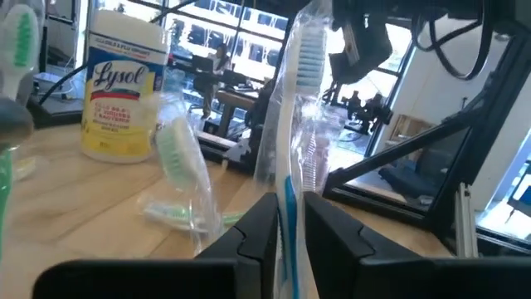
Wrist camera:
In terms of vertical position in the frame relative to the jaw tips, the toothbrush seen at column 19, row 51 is further up.
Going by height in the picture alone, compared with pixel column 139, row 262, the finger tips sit higher.
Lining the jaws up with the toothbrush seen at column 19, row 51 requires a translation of 0.120m left and 0.057m up.
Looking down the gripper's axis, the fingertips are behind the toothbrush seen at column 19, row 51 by 0.029m.
